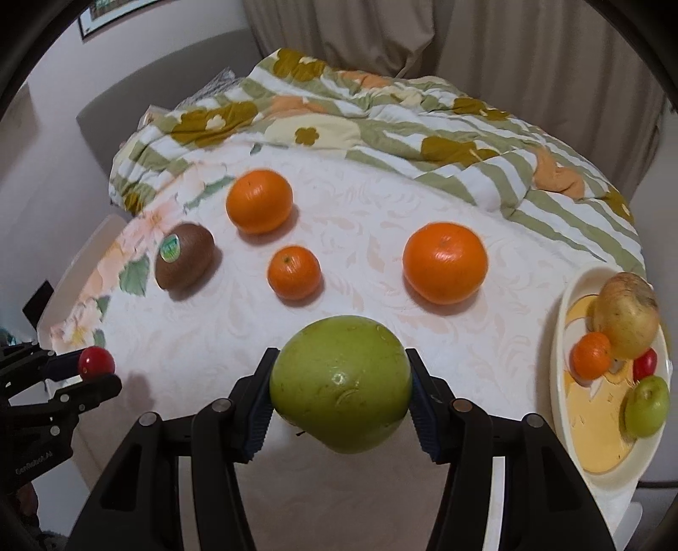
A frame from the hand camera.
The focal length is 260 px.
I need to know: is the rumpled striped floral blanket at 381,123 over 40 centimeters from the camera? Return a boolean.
true
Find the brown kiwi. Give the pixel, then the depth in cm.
184,263, 18 centimeters
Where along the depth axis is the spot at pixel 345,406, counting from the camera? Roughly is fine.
7 centimeters
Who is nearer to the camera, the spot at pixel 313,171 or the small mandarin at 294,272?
the small mandarin at 294,272
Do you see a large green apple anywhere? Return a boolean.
true
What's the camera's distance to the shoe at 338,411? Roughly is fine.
no shoe visible
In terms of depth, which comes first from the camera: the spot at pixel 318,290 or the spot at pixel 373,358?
the spot at pixel 373,358
